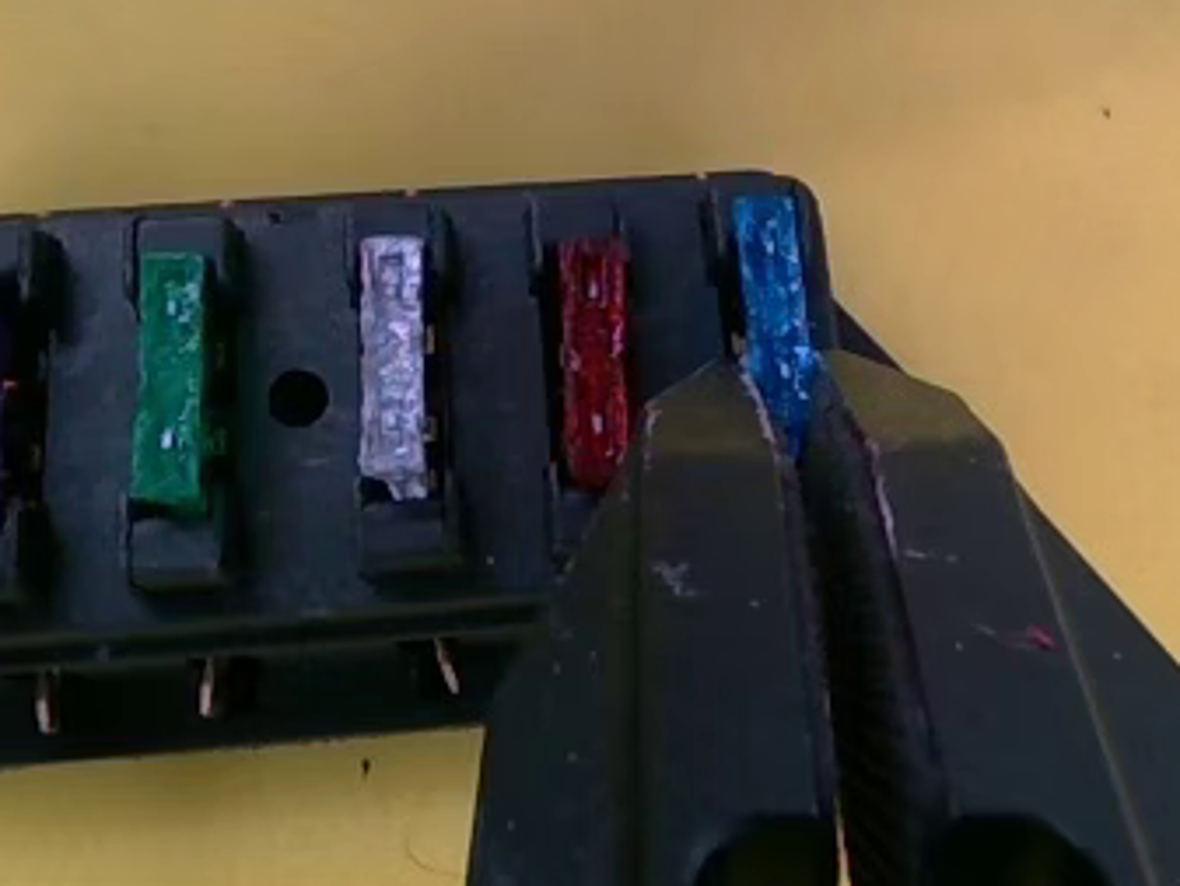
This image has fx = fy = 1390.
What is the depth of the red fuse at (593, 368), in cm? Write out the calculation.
Actual size ≈ 2.0 cm
Endpoints: (593, 239), (593, 488)
Apparent size = 488 − 239 = 249 px
Depth = focal length × actual size ÷ apparent size = 1390 × 2.0 ÷ 249 = 11.2 cm
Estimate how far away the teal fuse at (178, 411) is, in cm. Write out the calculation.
Actual size ≈ 2.0 cm
Endpoints: (174, 513), (186, 254)
Apparent size = √((186 − 174)² + (513 − 254)²) = 259 px
Depth = focal length × actual size ÷ apparent size = 1390 × 2.0 ÷ 259 = 10.7 cm
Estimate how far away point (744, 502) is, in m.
0.073
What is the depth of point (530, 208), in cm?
11.8
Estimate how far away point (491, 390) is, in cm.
11.2
